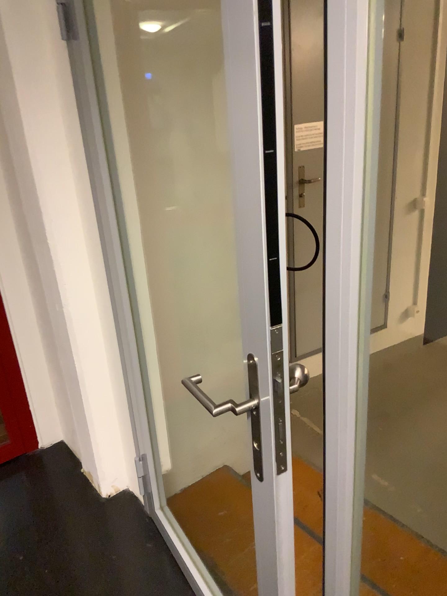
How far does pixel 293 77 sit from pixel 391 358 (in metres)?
2.15

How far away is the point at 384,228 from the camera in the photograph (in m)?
3.38

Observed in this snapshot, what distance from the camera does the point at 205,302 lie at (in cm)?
204

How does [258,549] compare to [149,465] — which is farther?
[149,465]

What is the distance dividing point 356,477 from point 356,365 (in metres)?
0.27

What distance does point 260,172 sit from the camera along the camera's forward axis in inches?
30.4

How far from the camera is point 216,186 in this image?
1934 millimetres

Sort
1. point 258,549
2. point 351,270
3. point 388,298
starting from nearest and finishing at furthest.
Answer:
point 351,270
point 258,549
point 388,298

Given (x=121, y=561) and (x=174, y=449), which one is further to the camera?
(x=174, y=449)

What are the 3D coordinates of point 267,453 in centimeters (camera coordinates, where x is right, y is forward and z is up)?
(9, 95, -31)

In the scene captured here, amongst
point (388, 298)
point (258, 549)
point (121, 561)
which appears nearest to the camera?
point (258, 549)

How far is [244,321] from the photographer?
893 mm

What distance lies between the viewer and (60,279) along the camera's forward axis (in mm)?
1853

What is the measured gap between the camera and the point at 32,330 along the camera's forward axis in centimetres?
231

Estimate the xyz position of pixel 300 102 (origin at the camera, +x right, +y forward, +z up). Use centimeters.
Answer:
(42, 269, 103)

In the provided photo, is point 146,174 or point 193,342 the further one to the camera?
point 193,342

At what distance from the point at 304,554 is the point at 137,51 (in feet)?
6.10

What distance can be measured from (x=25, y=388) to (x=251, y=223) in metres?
1.97

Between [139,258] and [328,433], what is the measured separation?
3.21 feet

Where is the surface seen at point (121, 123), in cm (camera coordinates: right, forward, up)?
(-34, 164, 56)

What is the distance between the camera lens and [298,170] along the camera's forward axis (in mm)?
2814

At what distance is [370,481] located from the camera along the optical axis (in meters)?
2.51

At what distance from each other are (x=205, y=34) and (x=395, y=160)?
6.34ft
